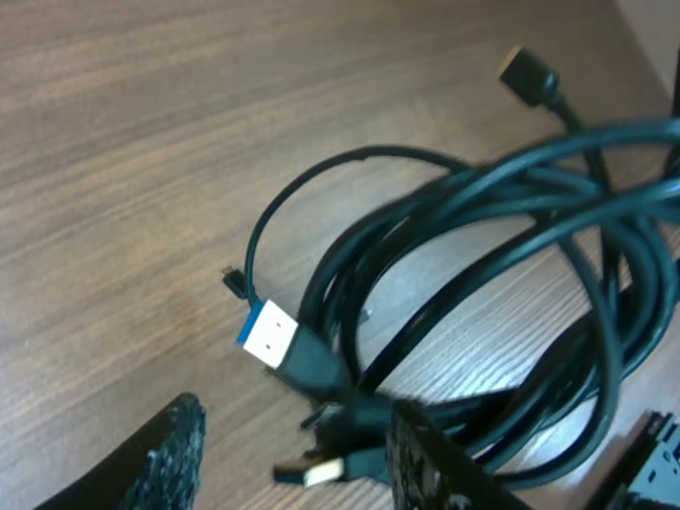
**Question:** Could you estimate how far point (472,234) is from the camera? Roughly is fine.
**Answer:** About 49cm

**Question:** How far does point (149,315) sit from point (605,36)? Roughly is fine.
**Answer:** About 75cm

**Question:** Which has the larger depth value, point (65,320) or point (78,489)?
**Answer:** Point (65,320)

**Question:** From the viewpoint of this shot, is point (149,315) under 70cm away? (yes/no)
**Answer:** Yes

